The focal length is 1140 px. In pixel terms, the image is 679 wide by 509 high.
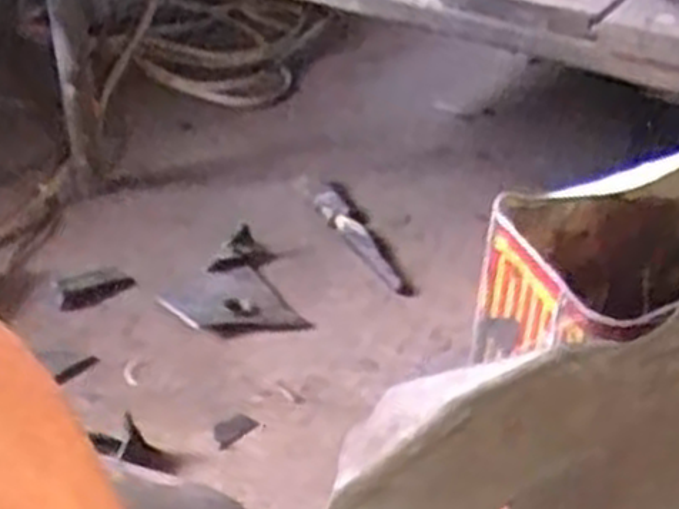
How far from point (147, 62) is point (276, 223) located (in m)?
0.311

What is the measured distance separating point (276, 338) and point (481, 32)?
26.7 cm

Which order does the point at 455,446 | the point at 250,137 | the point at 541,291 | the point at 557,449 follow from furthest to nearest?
the point at 250,137, the point at 541,291, the point at 557,449, the point at 455,446

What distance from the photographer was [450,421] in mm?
395

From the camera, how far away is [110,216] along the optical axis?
3.165 ft

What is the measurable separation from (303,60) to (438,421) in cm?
89.9

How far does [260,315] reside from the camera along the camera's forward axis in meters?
0.848

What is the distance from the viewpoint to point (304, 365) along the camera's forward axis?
31.74 inches

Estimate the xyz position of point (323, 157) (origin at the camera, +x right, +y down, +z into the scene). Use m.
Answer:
(-0.015, -0.090, 1.060)

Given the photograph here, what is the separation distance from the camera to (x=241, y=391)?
2.581 ft

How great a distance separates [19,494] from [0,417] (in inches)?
0.73

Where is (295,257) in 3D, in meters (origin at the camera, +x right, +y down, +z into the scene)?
(-0.035, 0.002, 0.912)

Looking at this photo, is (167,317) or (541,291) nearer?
(541,291)

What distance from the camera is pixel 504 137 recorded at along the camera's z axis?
1095mm

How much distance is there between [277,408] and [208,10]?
0.665 meters

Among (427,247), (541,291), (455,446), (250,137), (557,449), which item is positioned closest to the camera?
(455,446)

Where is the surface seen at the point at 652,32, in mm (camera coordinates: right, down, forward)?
(180, -128, 650)

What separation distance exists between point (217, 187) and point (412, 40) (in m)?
0.288

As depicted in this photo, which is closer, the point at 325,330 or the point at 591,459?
the point at 591,459

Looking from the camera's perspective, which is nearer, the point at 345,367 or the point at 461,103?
the point at 345,367

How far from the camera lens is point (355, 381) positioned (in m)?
0.797

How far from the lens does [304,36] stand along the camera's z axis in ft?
4.166

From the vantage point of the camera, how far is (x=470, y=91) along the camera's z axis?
1119 millimetres
